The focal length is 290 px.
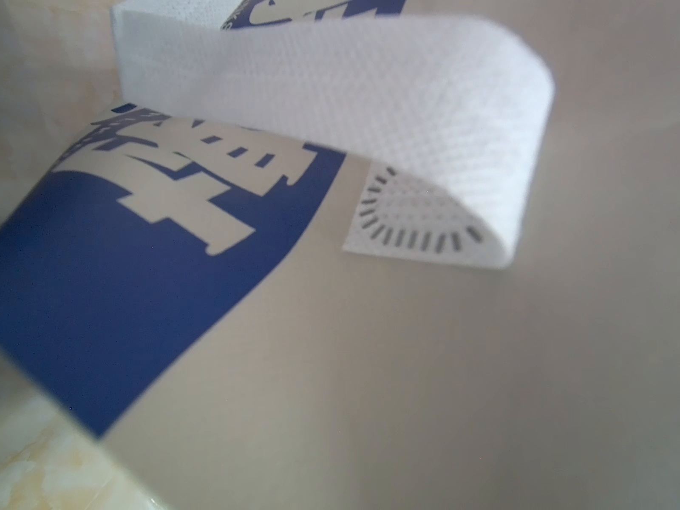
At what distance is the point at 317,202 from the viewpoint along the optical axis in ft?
0.210

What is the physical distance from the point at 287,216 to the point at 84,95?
0.756 feet

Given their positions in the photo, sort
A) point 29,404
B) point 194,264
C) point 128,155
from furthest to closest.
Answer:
point 29,404
point 128,155
point 194,264

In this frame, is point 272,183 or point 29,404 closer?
point 272,183

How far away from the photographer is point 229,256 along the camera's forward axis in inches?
2.35

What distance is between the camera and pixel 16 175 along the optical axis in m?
0.159

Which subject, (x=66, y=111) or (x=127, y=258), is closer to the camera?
(x=127, y=258)

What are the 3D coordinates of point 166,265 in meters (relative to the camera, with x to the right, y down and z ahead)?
(-0.036, 0.002, 0.058)

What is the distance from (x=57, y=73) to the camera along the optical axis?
182 mm

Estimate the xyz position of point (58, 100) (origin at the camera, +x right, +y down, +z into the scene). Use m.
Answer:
(-0.190, -0.098, 0.179)

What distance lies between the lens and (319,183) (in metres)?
0.066

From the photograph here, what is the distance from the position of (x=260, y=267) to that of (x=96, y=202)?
0.154 ft

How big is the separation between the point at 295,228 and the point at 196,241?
0.073ft

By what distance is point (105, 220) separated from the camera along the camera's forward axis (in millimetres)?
64

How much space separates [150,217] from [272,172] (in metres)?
0.030

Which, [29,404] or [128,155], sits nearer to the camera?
[128,155]

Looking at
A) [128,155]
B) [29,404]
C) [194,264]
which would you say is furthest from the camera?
[29,404]

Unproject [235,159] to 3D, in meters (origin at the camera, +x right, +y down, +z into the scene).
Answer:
(-0.028, -0.025, 0.076)

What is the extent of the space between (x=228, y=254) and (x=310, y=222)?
0.019 meters

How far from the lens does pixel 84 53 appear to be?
0.636 feet

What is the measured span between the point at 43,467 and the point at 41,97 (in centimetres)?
20.7

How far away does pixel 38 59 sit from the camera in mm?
177

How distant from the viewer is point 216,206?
0.221ft
